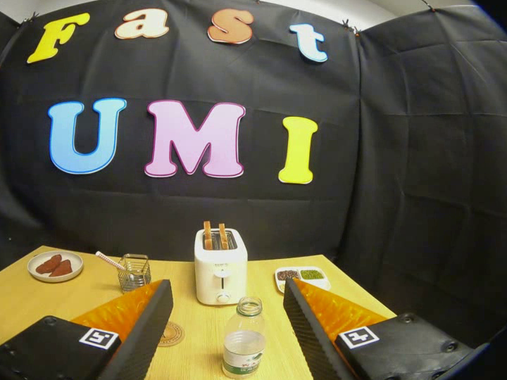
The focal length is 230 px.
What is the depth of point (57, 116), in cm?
64.9
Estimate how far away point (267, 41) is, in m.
0.79
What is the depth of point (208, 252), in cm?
48.6
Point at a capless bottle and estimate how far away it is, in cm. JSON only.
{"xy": [244, 342], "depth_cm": 21.6}
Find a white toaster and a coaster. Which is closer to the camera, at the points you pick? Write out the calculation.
White toaster: pixel (220, 266), depth ≈ 46.5 cm
Coaster: pixel (172, 333), depth ≈ 34.6 cm
Compare the depths: 34.6 < 46.5
Answer: coaster
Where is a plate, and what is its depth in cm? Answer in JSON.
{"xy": [55, 266], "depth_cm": 53.2}
